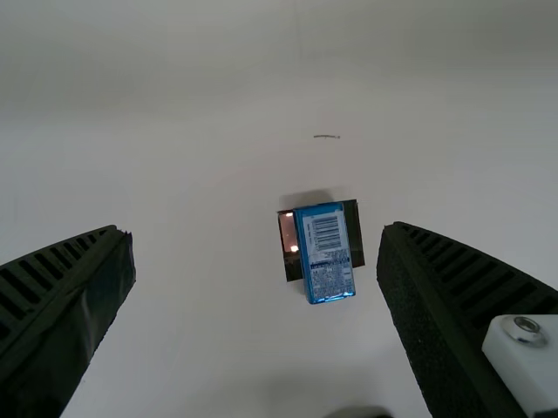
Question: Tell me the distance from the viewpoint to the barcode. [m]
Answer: It's about 0.268 m away.

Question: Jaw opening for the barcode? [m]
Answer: The barcode: about 0.019 m.

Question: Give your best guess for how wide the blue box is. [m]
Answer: I'd put it at 0.040 m.

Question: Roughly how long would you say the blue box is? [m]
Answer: I make the blue box about 0.077 m.

